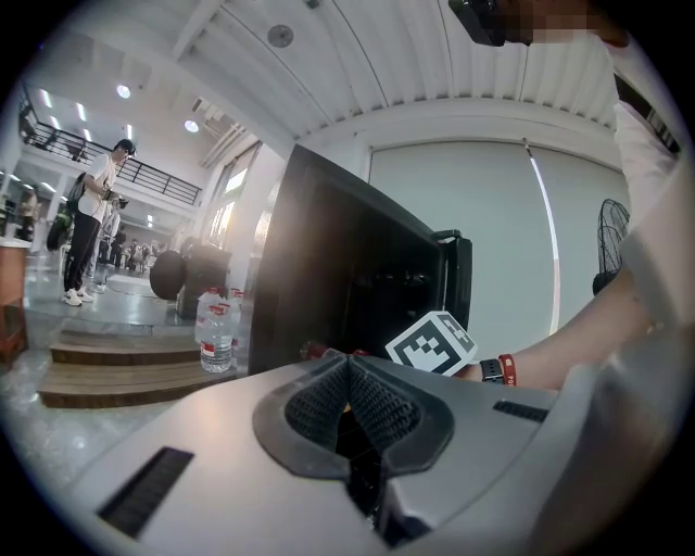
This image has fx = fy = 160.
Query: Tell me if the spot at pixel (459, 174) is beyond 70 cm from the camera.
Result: Yes
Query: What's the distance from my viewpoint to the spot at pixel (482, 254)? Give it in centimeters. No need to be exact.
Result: 116 cm
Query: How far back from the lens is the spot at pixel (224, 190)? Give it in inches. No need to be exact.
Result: 176 in
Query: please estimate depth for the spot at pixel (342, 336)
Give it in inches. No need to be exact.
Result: 22 in
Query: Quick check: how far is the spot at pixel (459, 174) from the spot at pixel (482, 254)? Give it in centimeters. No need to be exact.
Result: 85 cm
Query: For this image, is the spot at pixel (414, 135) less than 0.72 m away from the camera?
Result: No
